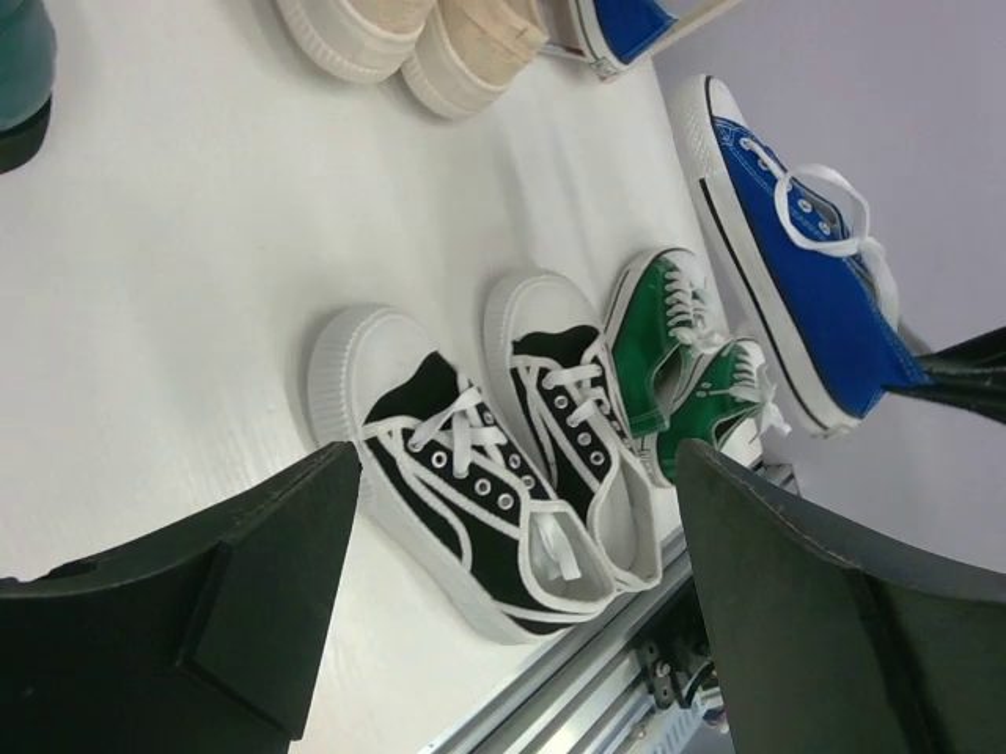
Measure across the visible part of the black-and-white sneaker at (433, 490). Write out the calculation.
Physical size ≈ 9.0 cm
Edges: (386, 528), (507, 433)
Size in pixels = √((507 - 386)² + (528 - 433)²) = 154 px
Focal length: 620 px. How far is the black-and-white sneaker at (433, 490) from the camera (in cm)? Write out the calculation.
Depth = focal length · physical size / size in pixels = 620 · 9.0 / 154 = 36.2 cm
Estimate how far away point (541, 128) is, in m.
0.555
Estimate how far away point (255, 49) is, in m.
0.368
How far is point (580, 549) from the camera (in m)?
0.387
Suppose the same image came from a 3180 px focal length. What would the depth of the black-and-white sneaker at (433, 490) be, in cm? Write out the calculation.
Depth = focal length · physical size / size in pixels = 3180 · 9.0 / 154 = 185.8 cm
